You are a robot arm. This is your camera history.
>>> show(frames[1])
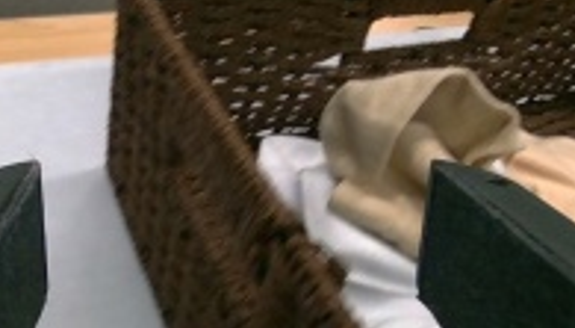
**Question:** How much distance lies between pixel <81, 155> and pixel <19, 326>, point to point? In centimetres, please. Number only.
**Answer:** 29.6

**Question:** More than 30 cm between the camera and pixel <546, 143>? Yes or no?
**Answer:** Yes

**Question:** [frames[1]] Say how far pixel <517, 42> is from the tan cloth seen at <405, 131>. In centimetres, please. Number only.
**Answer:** 17.4

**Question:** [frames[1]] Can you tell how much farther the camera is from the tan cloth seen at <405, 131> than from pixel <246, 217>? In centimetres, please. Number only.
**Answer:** 11.1

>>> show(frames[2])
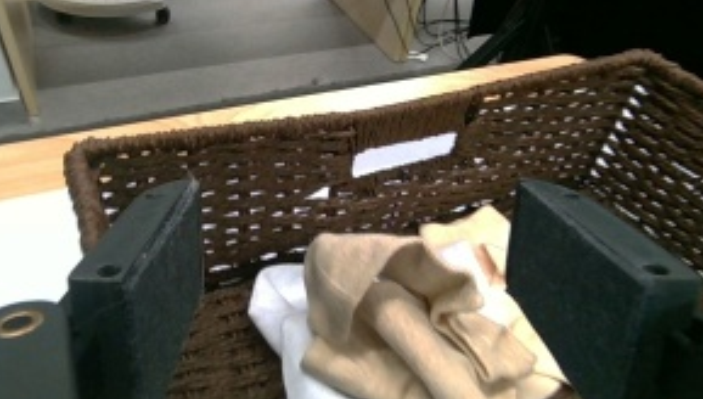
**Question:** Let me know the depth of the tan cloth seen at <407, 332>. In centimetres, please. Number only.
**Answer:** 24.1

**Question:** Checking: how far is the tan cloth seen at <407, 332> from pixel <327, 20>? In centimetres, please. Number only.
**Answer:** 193.0

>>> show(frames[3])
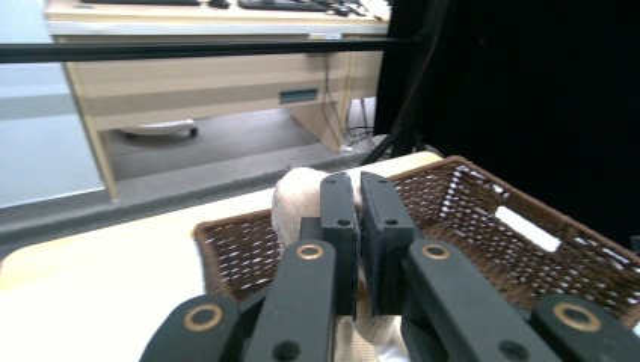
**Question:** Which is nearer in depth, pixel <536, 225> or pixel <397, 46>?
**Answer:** pixel <536, 225>

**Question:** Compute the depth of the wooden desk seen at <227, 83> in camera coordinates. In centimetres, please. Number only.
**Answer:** 145.7

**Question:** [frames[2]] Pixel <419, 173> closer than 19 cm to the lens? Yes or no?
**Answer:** No

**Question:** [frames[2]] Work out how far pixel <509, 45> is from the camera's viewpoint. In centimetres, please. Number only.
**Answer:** 147.7

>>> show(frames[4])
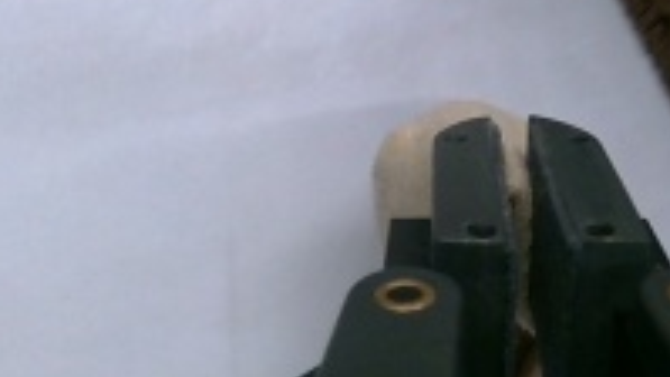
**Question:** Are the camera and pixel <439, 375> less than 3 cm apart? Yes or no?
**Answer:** No

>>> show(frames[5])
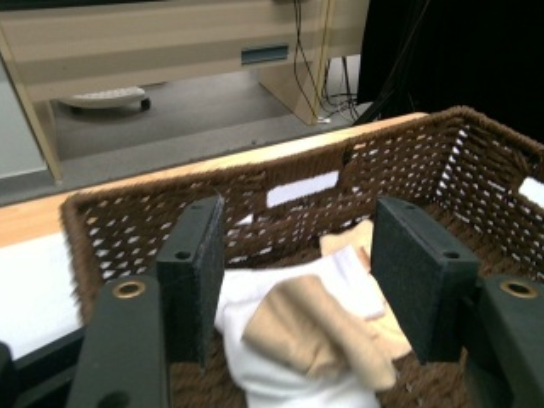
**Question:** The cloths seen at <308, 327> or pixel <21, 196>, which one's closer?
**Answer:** cloths seen at <308, 327>

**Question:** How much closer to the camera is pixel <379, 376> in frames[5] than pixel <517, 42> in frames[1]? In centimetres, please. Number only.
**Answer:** 21.6

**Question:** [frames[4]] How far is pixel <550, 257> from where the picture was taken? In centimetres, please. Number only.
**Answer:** 8.6

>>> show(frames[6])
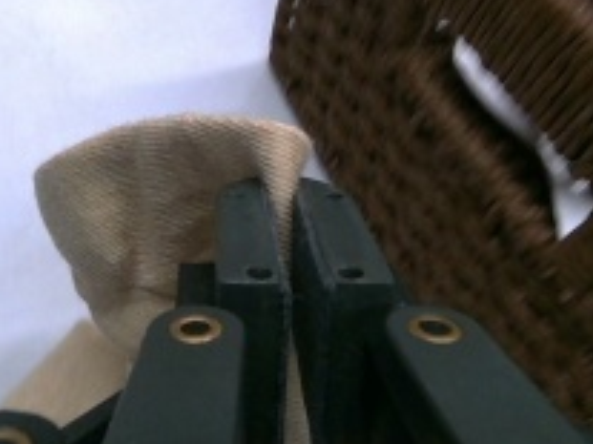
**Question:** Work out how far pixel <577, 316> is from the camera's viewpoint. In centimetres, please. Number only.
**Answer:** 16.4

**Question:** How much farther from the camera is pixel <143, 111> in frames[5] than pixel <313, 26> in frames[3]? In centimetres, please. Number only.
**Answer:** 53.6

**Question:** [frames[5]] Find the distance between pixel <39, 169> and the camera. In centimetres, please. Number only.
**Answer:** 138.0

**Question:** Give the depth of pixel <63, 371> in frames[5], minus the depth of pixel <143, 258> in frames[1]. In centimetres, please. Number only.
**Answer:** -24.5

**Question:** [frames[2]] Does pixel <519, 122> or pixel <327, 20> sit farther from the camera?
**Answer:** pixel <327, 20>

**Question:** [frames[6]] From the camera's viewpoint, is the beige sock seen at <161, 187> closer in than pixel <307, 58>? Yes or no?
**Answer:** Yes

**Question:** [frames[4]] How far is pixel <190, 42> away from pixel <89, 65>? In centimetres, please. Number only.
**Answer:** 2.7

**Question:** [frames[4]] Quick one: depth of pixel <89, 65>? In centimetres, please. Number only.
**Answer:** 20.8

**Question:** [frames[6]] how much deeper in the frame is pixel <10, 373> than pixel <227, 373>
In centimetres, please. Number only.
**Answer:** 12.8

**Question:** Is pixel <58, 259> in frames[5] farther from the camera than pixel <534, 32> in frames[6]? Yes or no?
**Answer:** Yes

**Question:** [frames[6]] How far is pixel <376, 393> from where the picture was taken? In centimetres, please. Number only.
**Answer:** 8.1

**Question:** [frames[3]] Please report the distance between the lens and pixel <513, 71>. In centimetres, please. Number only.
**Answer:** 128.8

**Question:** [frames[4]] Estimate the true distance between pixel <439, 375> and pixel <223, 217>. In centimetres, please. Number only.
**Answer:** 13.1

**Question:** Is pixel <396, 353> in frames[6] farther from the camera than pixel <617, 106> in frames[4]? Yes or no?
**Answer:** No

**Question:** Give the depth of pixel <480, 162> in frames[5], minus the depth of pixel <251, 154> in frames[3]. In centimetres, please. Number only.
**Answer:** -150.3

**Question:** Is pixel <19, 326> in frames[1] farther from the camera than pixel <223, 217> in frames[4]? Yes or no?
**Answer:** No

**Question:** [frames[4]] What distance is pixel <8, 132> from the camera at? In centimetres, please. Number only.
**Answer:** 19.9

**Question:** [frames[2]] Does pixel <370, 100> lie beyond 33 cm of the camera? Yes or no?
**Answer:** Yes

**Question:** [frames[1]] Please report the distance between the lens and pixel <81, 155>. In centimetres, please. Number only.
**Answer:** 36.5

